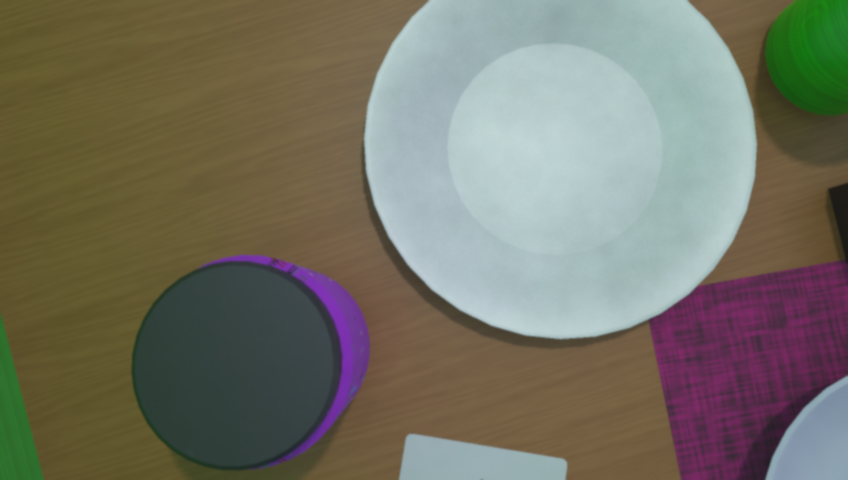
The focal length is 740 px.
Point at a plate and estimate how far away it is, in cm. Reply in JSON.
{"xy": [560, 158], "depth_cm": 40.1}
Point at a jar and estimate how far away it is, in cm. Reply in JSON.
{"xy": [248, 361], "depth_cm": 27.9}
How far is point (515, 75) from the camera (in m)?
0.41
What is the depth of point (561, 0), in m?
0.40
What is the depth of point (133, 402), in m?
0.39
